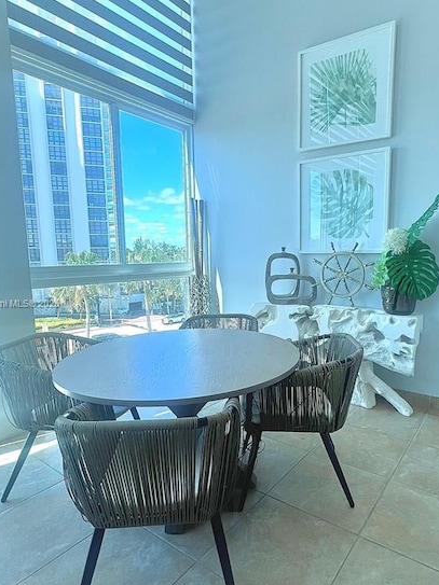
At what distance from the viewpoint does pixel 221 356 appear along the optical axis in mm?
1505

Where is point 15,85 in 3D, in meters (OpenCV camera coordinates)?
(-1.31, -1.36, 2.57)

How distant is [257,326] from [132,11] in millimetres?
2865

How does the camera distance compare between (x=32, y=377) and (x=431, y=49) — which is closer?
(x=32, y=377)

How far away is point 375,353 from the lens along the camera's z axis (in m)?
2.31

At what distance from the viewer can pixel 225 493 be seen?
1044 mm

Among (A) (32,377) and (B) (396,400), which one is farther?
(B) (396,400)

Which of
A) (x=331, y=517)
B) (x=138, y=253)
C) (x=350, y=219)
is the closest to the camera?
(x=331, y=517)

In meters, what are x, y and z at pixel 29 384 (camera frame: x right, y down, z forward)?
(-0.81, 0.41, 1.65)

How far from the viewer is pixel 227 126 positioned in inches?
132

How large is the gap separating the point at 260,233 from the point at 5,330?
203cm

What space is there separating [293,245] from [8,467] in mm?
2436

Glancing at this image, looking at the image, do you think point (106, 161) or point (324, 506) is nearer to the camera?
point (324, 506)

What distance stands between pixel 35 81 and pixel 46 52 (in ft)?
0.67

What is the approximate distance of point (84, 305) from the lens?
2983 millimetres

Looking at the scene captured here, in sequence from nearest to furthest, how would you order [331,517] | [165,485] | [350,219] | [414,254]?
[165,485], [331,517], [414,254], [350,219]

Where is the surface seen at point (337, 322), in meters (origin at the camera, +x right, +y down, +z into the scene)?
(0.90, 0.23, 2.52)

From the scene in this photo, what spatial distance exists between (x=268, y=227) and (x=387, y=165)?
43.4 inches

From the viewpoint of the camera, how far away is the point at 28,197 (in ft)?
8.54

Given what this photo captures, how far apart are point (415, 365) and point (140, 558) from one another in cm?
210

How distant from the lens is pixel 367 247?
254 centimetres

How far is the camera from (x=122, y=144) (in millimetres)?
3170

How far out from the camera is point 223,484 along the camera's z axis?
1.03m
